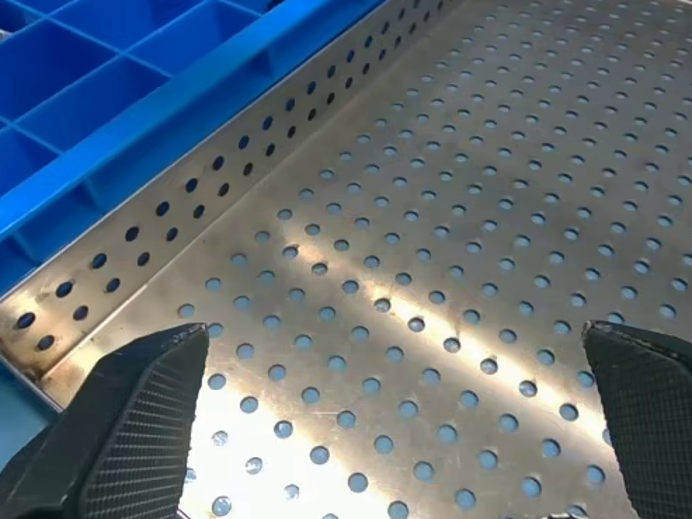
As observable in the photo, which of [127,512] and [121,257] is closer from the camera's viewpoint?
[127,512]

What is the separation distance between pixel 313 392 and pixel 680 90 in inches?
10.72

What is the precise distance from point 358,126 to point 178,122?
0.11m

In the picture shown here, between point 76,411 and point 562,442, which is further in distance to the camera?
point 562,442

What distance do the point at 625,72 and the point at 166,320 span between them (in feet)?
0.95

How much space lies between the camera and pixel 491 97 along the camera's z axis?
310mm

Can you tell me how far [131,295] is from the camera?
8.78 inches

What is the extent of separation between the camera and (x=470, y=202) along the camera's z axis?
0.26 m

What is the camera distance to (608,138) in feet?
0.96

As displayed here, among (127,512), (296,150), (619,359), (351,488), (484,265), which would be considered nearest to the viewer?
(127,512)

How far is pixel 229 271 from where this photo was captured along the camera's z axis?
0.768ft

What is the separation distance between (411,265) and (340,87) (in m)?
0.11

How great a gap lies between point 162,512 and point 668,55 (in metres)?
0.38

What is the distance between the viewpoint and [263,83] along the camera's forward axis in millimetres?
240

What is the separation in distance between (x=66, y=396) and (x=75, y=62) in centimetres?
17.0

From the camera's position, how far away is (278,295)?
0.747 feet

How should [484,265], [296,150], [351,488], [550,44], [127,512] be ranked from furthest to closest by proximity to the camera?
[550,44], [296,150], [484,265], [351,488], [127,512]

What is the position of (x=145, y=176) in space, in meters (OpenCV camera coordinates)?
(-0.074, -0.031, 0.203)

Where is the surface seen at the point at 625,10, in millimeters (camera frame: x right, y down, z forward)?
(183, -163, 368)

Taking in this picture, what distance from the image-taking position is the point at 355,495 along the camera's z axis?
0.18 metres

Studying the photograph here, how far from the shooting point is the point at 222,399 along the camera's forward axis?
0.657ft

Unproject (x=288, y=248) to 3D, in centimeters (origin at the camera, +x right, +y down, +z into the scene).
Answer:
(-2.5, -0.4, 24.4)

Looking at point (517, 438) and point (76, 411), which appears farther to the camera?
point (517, 438)
